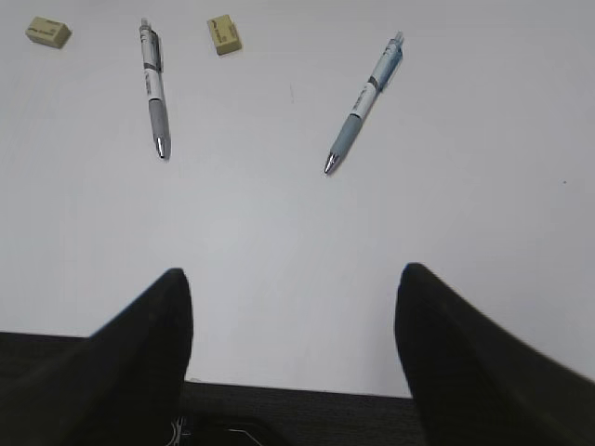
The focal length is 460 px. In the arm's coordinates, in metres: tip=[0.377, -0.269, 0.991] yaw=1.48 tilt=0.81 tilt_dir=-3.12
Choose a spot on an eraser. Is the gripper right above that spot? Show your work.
Eraser: at (44, 32)
Where the gripper would land: (324, 353)
Gap right in the picture ≈ -0.244 m
Gap up in the picture ≈ 0.283 m
Picture right, in the arm's axes = (cos(yaw), sin(yaw)) = (cos(1.48), sin(1.48)) = (0.091, 0.996)
Picture up, in the arm's axes = (-sin(yaw), cos(yaw)) = (-0.996, 0.091)
Move = gap right × picture right + gap up × picture up = -0.244 × (0.091, 0.996) + 0.283 × (-0.996, 0.091) = (-0.304, -0.217) m
Target = tip + move = (0.377, -0.269) + (-0.304, -0.217) = (0.073, -0.486) m
Distance to move = √((-0.304)² + (-0.217)²) = 0.374 m
Lined up (within 0.02 m)? 0.374 ≥ 0.02, so no
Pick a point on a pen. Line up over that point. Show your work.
Pen: at (391, 56)
Where the gripper would land: (324, 353)
Gap right in the picture ≈ 0.065 m
Gap up in the picture ≈ 0.237 m
Picture right, in the arm's axes = (cos(yaw), sin(yaw)) = (cos(1.48), sin(1.48)) = (0.091, 0.996)
Picture up, in the arm's axes = (-sin(yaw), cos(yaw)) = (-0.996, 0.091)
Move = gap right × picture right + gap up × picture up = 0.065 × (0.091, 0.996) + 0.237 × (-0.996, 0.091) = (-0.230, 0.086) m
Target = tip + move = (0.377, -0.269) + (-0.230, 0.086) = (0.147, -0.183) m
Distance to move = √((-0.230)² + 0.086²) = 0.246 m
Already lined up (within 0.02 m)? 0.246 ≥ 0.02, so no
